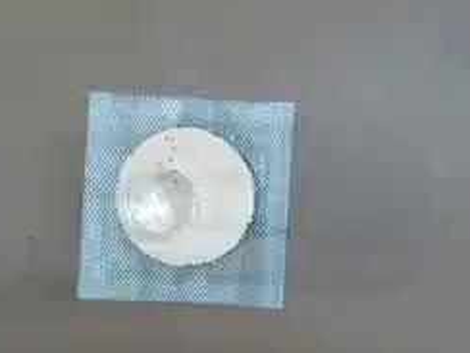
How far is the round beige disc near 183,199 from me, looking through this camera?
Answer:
Maybe 0.444 meters.
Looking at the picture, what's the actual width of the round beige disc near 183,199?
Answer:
About 0.082 meters across.
